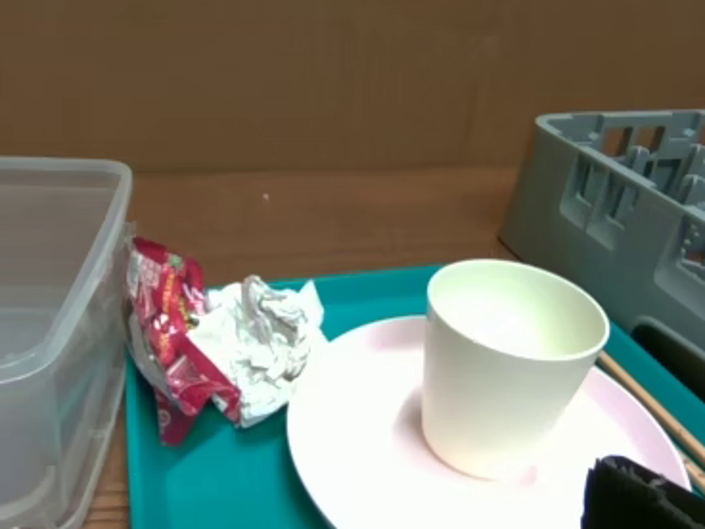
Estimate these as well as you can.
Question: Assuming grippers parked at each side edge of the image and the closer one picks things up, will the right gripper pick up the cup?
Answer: Yes

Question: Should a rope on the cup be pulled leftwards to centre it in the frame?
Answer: Yes

